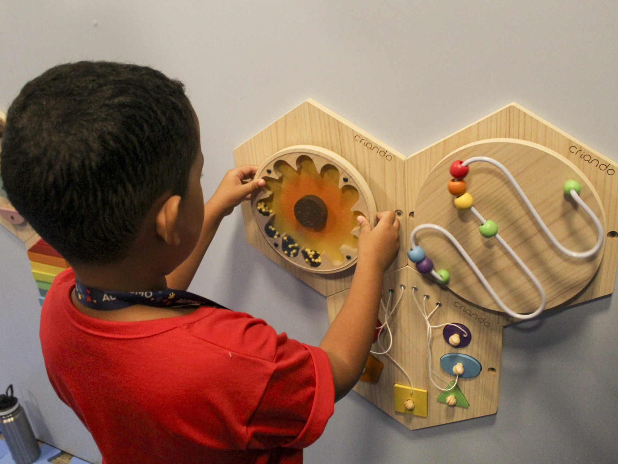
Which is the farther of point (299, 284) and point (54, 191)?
point (299, 284)

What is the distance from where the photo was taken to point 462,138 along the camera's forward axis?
0.61m

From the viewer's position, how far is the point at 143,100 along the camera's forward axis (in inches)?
17.0

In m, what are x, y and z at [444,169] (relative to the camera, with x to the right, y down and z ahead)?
(0.17, -0.08, 0.62)

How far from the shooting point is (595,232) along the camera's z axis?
574 mm

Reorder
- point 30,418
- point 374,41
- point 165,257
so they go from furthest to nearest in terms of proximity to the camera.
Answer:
point 30,418
point 374,41
point 165,257

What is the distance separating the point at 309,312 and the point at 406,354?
0.18 metres

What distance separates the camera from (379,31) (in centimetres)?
61

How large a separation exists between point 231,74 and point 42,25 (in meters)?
0.40

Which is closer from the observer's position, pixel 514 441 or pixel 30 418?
pixel 514 441

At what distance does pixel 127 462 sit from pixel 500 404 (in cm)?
52

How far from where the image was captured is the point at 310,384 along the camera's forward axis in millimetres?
502

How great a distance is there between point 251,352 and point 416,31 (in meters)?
0.42

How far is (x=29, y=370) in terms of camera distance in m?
1.32

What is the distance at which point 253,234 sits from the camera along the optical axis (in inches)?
32.2

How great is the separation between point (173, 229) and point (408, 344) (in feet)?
1.46

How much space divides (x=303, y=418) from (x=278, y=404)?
4cm

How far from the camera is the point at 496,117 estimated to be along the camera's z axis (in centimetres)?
59

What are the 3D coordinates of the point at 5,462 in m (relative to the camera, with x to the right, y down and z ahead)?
(-0.85, 0.64, 1.34)

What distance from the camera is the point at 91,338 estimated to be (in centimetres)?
49

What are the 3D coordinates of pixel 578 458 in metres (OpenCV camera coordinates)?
(0.39, 0.33, 0.71)

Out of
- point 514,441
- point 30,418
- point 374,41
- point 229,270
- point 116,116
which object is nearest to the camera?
point 116,116

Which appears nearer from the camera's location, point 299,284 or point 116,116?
point 116,116
